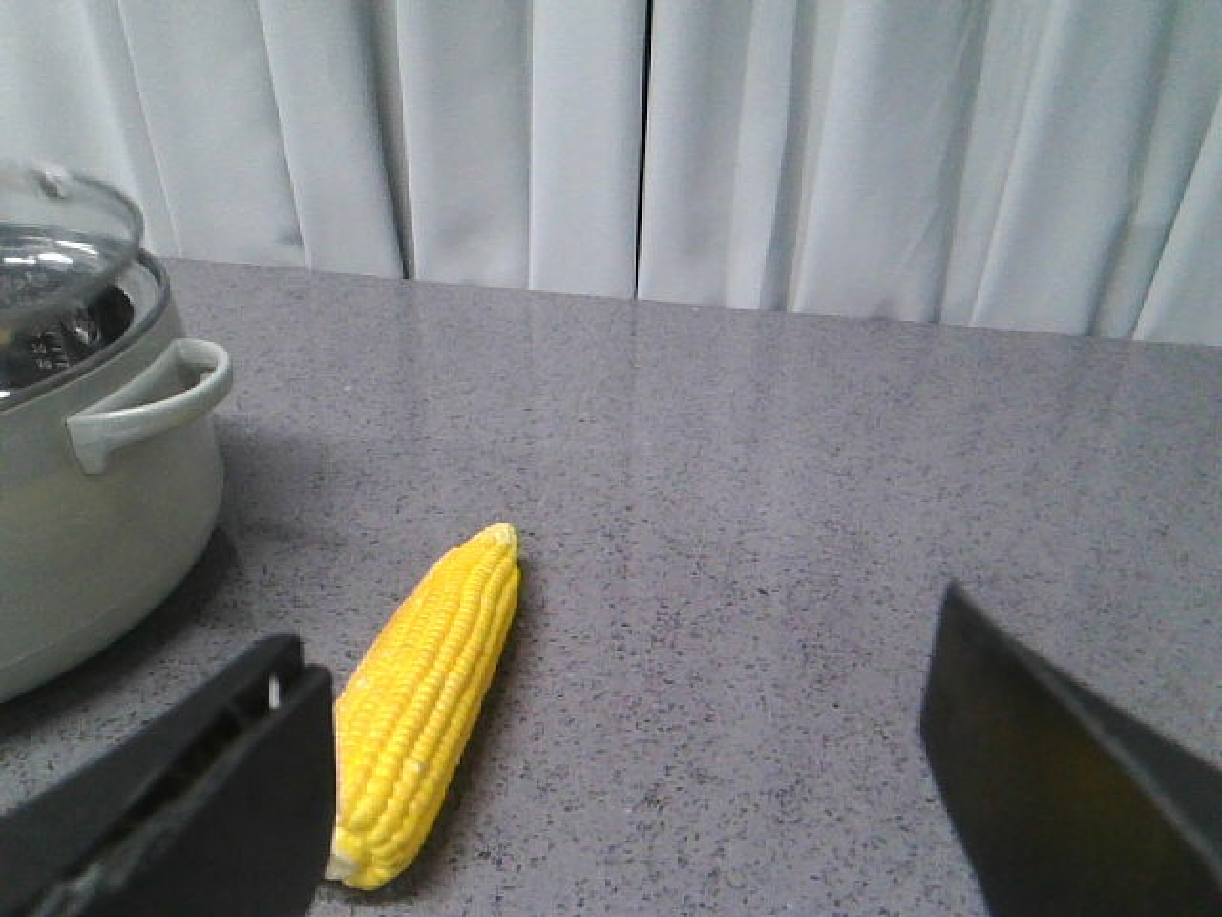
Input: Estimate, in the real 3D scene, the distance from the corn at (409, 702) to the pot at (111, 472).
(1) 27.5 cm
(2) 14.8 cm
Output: (2) 14.8 cm
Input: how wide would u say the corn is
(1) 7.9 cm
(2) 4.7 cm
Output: (2) 4.7 cm
